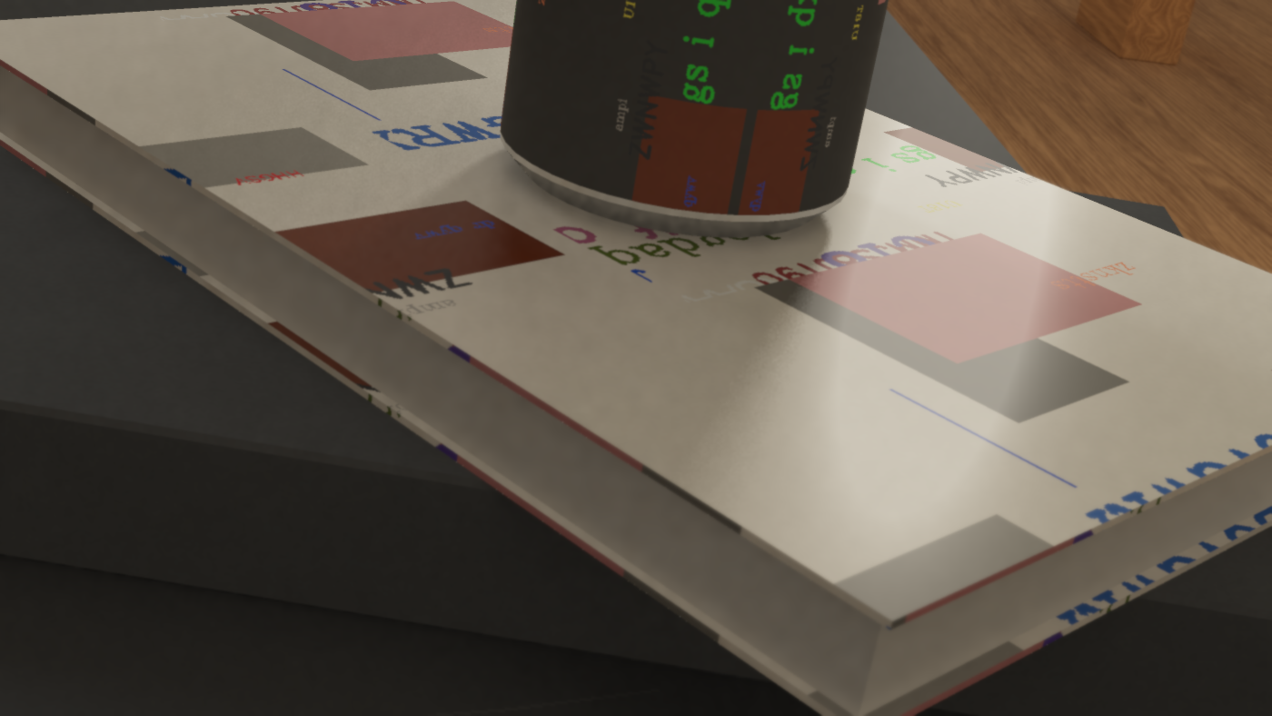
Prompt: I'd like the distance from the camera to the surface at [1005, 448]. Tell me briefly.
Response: 204 mm or so.

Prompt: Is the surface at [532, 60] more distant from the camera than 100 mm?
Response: yes

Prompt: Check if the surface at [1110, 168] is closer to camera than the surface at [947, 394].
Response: no

